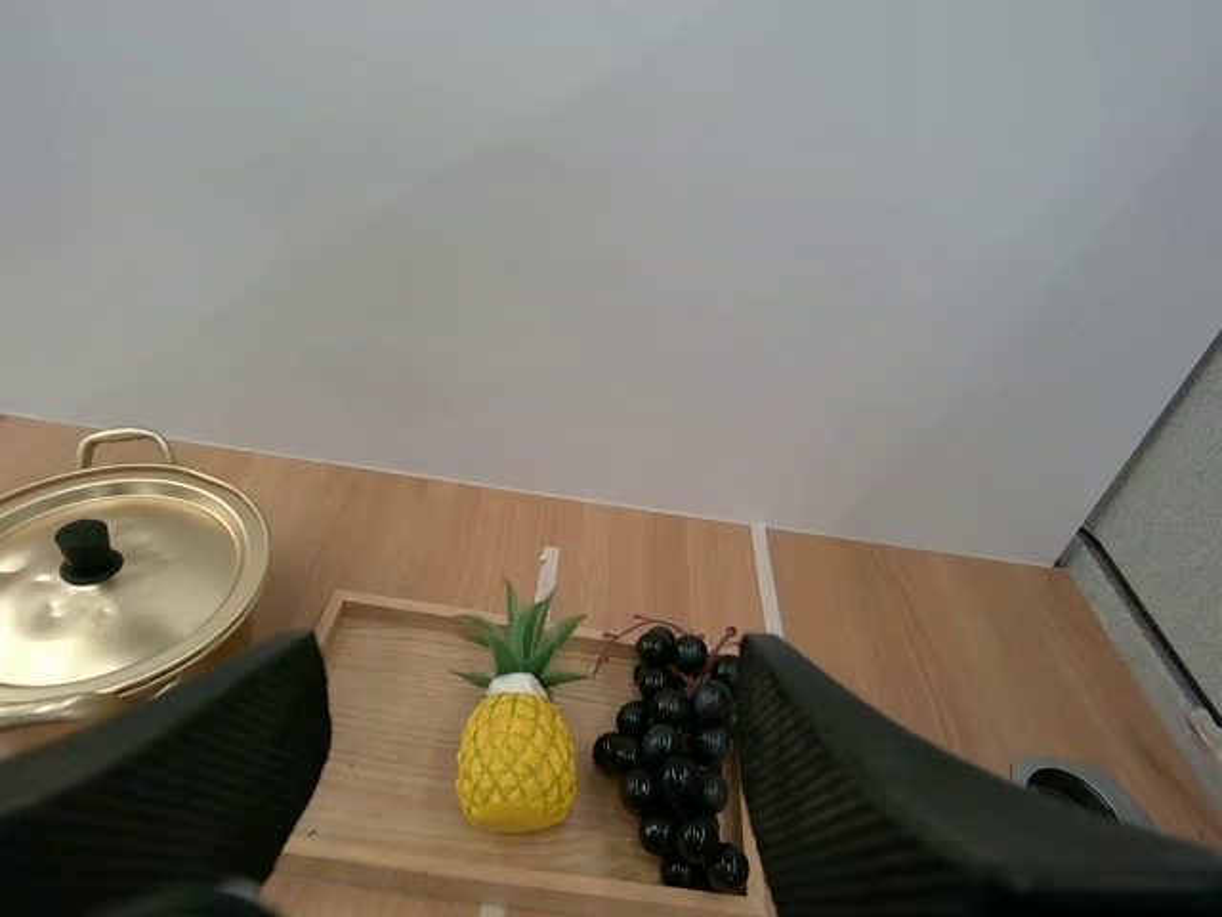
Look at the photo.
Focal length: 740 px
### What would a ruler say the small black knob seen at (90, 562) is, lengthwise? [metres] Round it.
0.03 m.

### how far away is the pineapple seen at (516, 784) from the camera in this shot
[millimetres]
342 mm.

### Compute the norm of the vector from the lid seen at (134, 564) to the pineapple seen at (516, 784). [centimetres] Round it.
24 cm.

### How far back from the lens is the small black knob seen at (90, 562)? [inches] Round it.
15 in.

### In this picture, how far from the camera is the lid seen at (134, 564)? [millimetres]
390 mm.

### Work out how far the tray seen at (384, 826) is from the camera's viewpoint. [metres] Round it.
0.37 m.

